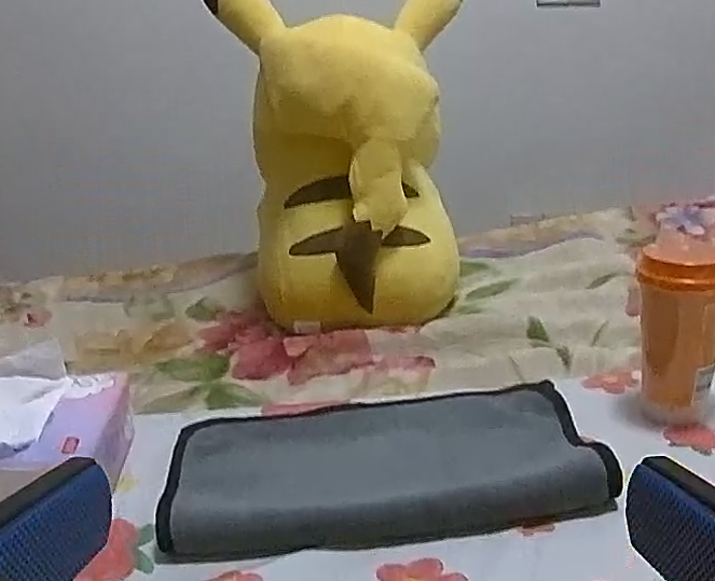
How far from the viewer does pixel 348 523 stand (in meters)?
0.47

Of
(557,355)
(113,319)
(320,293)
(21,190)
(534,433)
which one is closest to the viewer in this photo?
(534,433)

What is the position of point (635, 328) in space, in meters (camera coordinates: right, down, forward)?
(0.297, 0.041, 0.825)

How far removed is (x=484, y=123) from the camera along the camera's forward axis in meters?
1.85

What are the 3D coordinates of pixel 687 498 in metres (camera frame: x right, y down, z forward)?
(0.052, 0.033, 0.116)

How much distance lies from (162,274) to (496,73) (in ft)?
3.45

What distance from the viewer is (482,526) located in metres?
0.48

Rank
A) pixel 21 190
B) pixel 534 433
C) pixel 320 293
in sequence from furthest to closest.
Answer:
1. pixel 21 190
2. pixel 320 293
3. pixel 534 433

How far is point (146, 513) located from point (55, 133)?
4.728 feet

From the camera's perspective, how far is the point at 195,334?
2.996 ft

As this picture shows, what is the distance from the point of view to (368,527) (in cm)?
47.0

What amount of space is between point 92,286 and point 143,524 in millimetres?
651

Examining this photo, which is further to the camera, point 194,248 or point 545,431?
point 194,248

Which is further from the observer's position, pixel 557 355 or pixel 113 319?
pixel 113 319

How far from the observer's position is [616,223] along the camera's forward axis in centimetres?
117.2

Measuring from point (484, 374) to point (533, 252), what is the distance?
1.253 ft

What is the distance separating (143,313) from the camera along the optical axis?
3.280 ft

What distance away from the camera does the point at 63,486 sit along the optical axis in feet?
0.40

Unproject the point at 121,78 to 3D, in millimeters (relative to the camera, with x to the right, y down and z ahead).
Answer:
(-538, -480, 1727)

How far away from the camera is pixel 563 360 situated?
2.501 feet

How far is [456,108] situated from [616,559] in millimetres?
1522

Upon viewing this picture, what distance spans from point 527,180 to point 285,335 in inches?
45.70

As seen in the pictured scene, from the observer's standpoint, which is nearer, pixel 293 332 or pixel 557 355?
pixel 557 355
